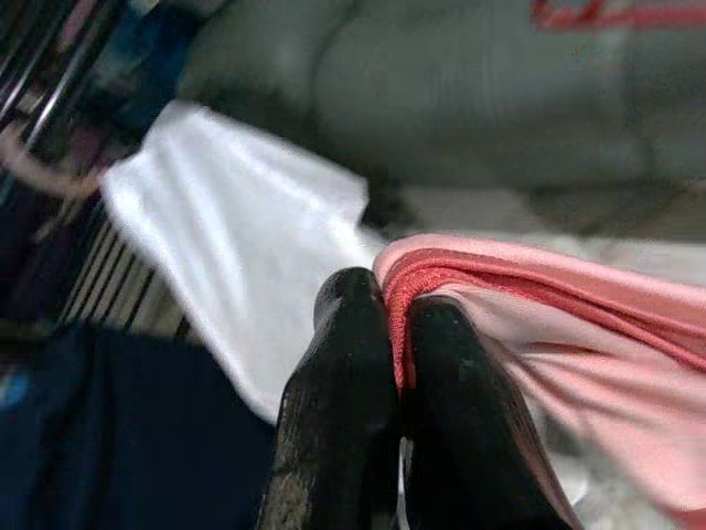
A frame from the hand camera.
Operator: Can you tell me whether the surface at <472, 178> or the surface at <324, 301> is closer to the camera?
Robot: surface at <324, 301>
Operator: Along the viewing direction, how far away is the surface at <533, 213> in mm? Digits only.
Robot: 1018
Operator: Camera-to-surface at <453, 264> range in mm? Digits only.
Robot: 89
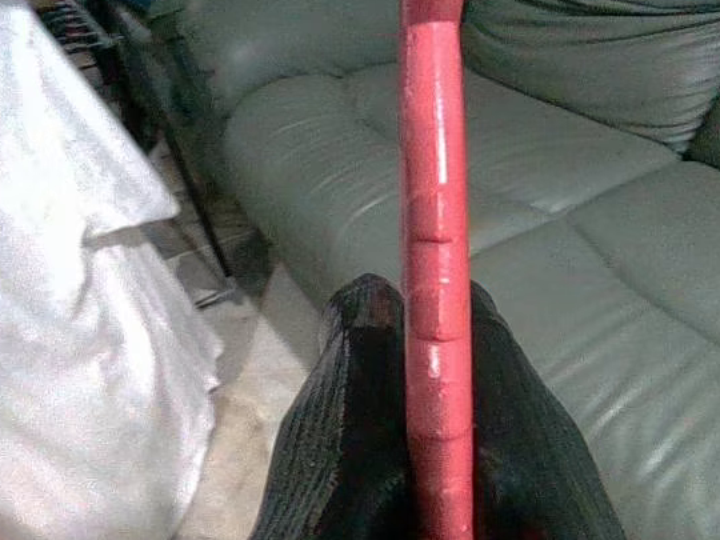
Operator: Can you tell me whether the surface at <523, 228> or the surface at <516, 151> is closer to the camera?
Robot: surface at <523, 228>
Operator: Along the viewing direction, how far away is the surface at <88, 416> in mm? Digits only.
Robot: 671
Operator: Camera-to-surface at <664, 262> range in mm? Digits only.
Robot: 662
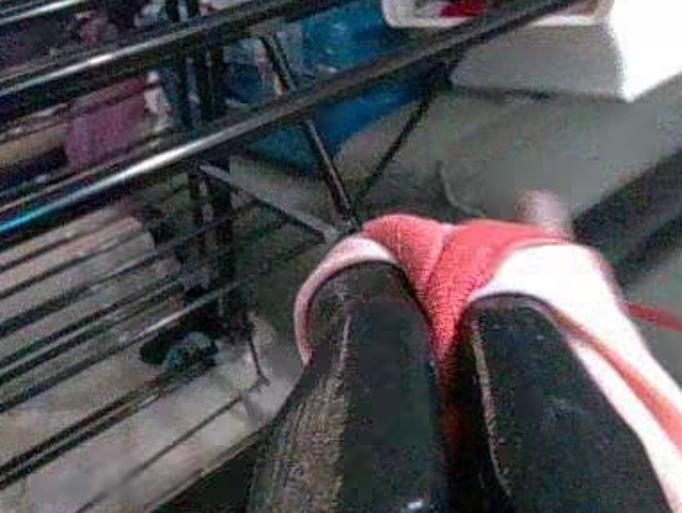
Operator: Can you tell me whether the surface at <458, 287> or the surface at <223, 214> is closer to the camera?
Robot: surface at <458, 287>
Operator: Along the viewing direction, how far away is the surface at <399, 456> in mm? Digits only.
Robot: 61
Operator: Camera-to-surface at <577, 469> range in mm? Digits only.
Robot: 60
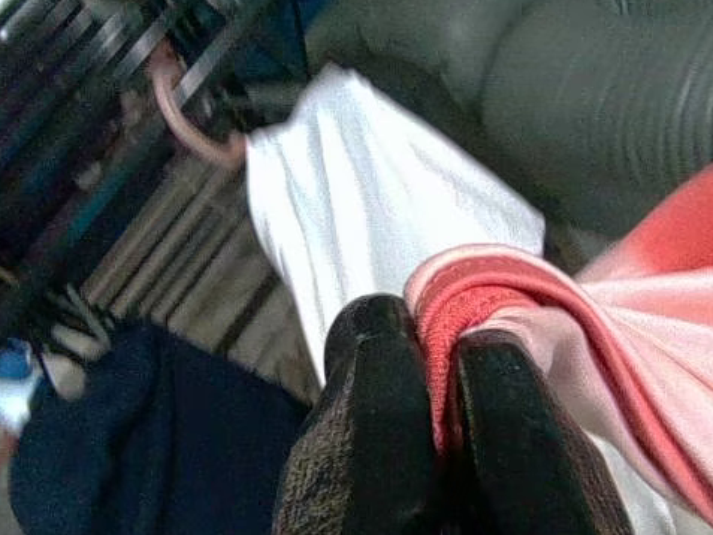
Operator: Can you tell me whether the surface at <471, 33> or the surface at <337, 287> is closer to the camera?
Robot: surface at <337, 287>
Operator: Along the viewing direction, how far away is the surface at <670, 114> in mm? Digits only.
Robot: 706
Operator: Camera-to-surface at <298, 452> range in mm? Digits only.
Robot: 67
